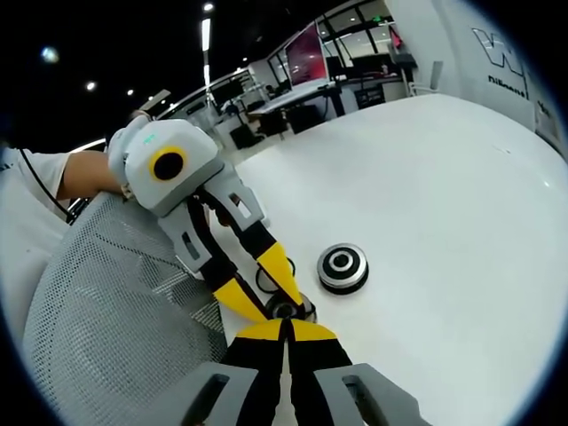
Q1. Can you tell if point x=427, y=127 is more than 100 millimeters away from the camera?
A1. Yes

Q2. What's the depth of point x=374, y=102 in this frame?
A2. 1393 millimeters

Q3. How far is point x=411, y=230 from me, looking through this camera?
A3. 160 millimeters

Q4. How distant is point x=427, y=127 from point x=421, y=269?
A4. 381 millimeters

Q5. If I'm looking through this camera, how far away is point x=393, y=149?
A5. 274 millimeters

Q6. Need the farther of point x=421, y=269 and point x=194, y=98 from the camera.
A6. Point x=194, y=98

